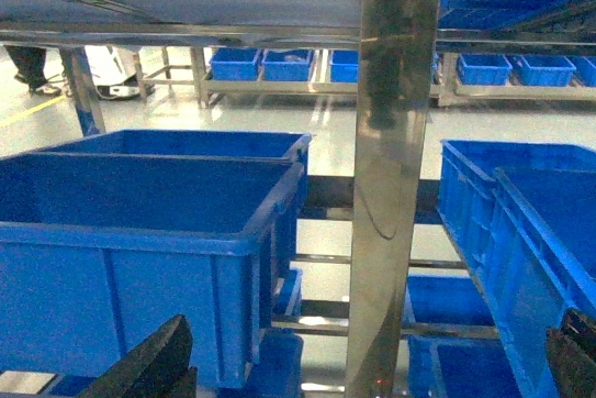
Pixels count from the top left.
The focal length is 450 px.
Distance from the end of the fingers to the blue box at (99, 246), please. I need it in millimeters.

roughly 359 mm

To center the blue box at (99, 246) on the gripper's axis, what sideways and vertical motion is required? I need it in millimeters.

214 mm to the left, 147 mm down

